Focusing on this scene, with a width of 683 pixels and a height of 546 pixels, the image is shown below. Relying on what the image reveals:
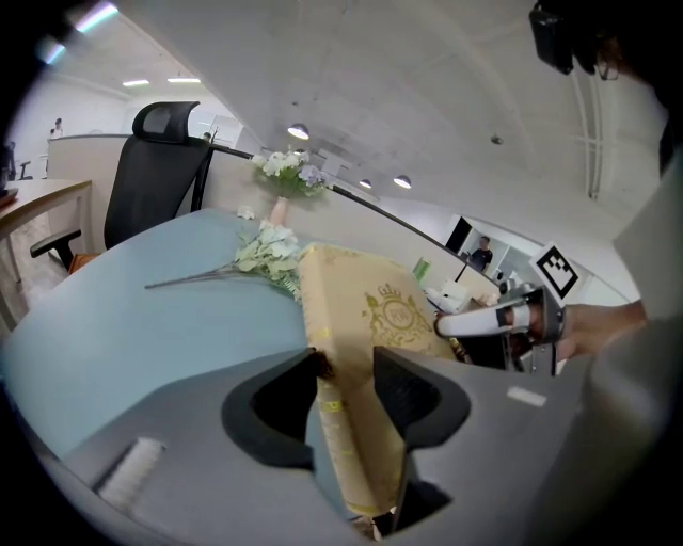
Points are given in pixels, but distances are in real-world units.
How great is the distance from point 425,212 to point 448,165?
1.638m

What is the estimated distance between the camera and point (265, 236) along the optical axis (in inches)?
12.04

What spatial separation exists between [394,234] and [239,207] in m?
0.780

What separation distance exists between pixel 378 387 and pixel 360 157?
21.308ft

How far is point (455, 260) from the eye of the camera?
1.117 m

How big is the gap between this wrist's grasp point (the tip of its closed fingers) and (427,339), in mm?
84

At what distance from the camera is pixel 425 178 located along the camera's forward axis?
4.458 m

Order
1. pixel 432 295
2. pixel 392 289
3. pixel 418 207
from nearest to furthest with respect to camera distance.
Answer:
pixel 392 289 < pixel 432 295 < pixel 418 207

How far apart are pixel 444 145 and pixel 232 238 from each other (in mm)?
4597

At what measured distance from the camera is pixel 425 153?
11.336 ft

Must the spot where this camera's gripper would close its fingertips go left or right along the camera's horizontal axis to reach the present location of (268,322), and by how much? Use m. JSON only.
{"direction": "left", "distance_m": 0.118}

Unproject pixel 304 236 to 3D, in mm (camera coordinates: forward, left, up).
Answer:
(707, 174, 151)

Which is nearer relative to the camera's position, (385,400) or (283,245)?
(385,400)

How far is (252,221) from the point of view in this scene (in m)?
0.594

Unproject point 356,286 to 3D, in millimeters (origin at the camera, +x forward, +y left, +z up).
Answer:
(128, -11, -14)

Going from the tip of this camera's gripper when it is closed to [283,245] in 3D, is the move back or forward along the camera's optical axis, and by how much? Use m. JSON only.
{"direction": "forward", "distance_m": 0.171}

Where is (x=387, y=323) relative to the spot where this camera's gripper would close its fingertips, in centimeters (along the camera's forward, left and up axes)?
(1.2, -2.8, 1.0)

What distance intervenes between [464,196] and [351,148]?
3.870 m

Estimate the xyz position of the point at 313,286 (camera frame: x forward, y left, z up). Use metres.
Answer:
(0.120, 0.023, -0.013)

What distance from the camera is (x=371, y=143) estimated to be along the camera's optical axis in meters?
4.043

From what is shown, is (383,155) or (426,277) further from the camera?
(383,155)

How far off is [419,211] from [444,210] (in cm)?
91.4

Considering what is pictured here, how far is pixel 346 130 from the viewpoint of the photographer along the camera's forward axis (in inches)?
149.64

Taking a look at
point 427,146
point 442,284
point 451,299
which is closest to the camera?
point 451,299

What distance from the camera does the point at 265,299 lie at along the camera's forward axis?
10.13 inches

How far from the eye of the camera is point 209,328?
161mm

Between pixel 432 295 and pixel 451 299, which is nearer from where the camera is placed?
pixel 432 295
